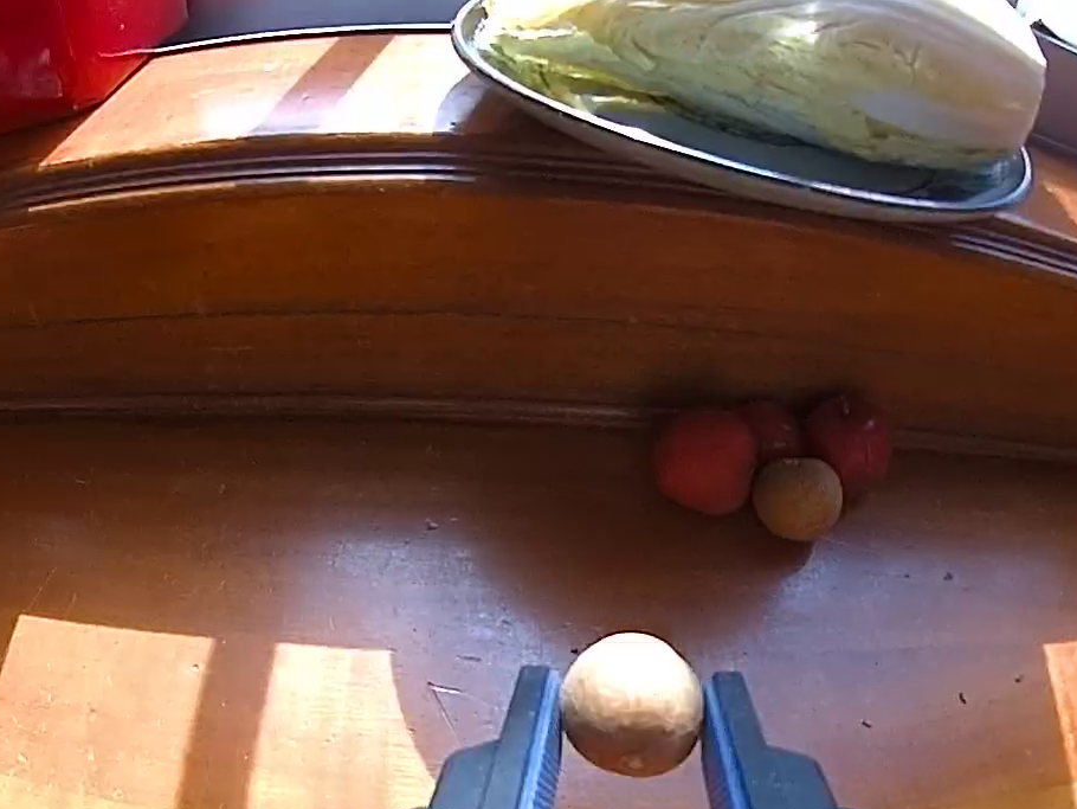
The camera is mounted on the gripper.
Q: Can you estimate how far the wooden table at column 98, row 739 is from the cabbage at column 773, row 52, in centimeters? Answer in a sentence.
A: Going straight from the cabbage at column 773, row 52 to the wooden table at column 98, row 739 covers 25.1 centimeters.
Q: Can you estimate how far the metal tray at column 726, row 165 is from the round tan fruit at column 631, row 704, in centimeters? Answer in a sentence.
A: Going straight from the round tan fruit at column 631, row 704 to the metal tray at column 726, row 165 covers 10.2 centimeters.
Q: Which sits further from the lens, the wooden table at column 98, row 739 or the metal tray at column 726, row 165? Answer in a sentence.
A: Between the metal tray at column 726, row 165 and the wooden table at column 98, row 739, the more distant from the lens is the wooden table.
